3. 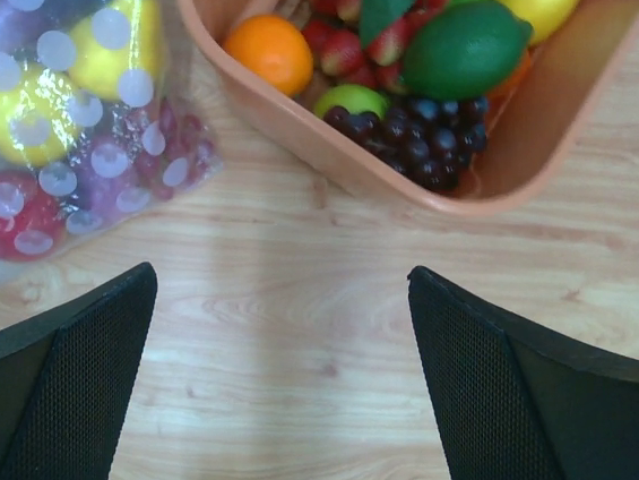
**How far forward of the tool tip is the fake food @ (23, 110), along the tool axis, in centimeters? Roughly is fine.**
About 17 cm.

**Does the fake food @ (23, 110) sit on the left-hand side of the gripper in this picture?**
Yes.

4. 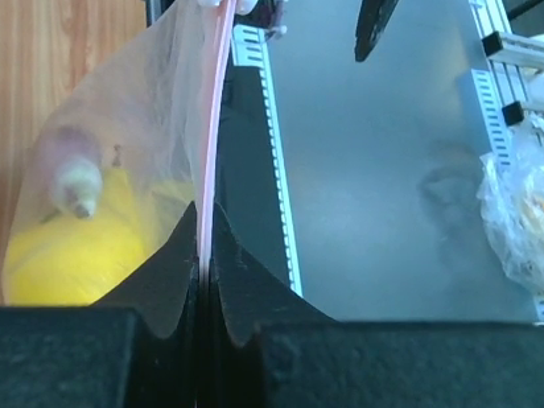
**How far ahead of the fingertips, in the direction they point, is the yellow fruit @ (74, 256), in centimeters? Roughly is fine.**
About 4 cm.

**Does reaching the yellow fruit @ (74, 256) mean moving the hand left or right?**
Left.

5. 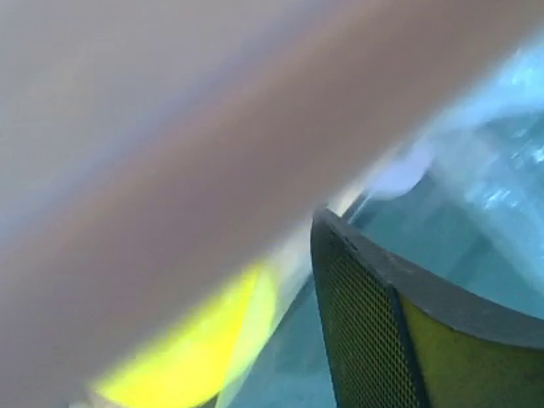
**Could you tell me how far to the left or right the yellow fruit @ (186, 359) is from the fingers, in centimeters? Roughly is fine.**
1 cm left.

